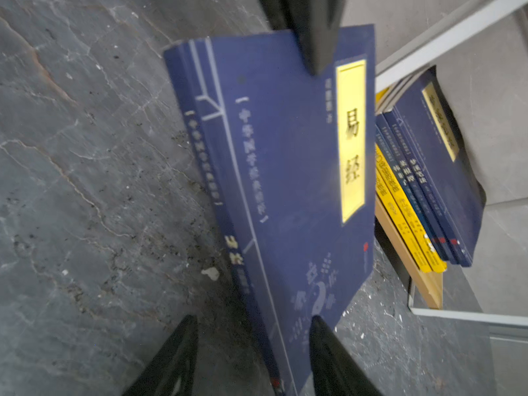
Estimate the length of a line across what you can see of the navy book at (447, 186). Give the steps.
Actual size ≈ 18.9 cm
Opposite edges: (408, 87), (473, 252)
Apparent size = √((473 − 408)² + (252 − 87)²) = 177 px
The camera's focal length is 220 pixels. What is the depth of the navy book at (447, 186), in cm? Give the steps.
Distance from the camera = focal length × actual size ÷ apparent size = 220 × 18.9 ÷ 177 = 23.5 cm
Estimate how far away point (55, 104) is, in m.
0.123
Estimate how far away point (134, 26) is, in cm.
16.7
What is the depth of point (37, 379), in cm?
9.4
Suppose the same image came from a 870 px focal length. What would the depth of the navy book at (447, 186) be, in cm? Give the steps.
Distance from the camera = focal length × actual size ÷ apparent size = 870 × 18.9 ÷ 177 = 92.9 cm
